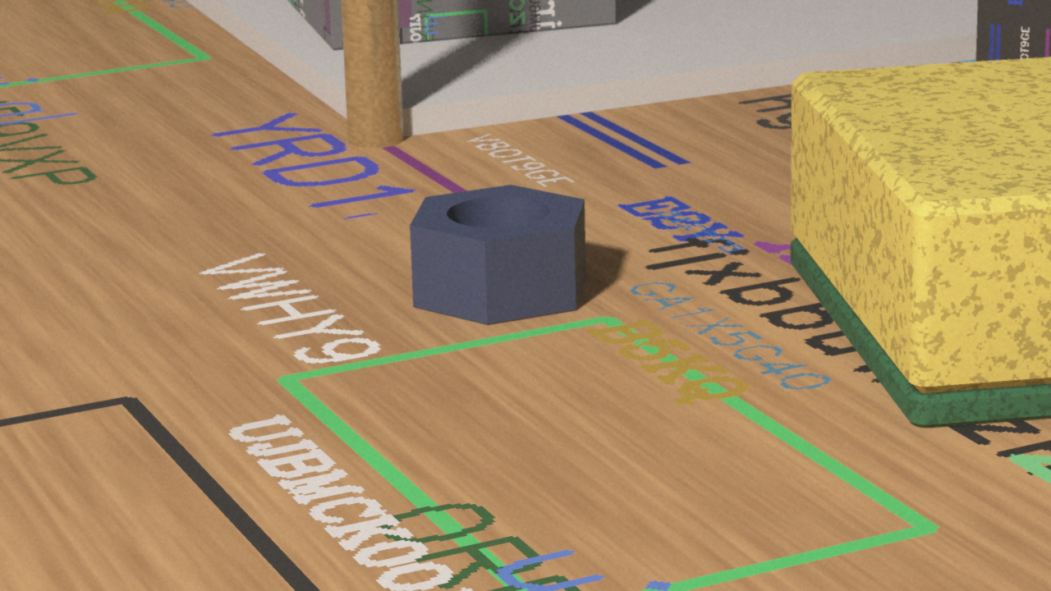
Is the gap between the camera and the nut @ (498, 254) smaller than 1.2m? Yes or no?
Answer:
yes
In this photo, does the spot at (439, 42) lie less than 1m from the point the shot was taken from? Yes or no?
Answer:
yes
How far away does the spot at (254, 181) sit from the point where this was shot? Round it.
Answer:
~0.61m
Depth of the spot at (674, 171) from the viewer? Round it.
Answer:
~0.61m
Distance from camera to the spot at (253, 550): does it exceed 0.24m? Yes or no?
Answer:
yes
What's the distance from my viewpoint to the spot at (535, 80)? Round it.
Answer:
~0.66m
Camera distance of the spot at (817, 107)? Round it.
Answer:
~0.51m
